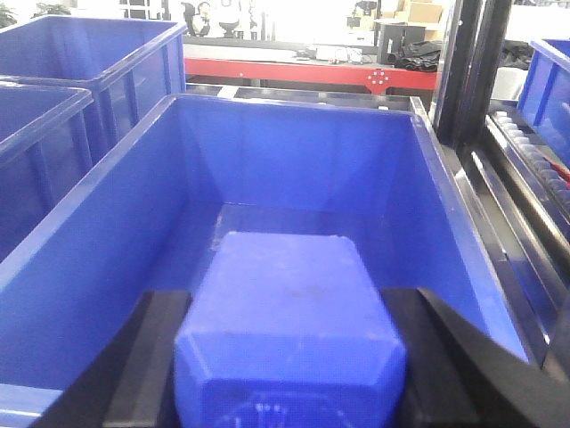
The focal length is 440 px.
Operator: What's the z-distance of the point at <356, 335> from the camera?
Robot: 0.075 m
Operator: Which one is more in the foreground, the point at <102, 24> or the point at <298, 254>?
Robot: The point at <298, 254>
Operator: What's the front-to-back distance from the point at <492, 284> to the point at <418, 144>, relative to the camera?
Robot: 0.211 m
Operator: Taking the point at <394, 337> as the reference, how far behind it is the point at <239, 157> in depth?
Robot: 0.570 m
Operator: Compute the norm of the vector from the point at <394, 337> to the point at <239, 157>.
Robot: 0.583 m
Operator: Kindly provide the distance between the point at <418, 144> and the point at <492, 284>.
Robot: 0.248 m
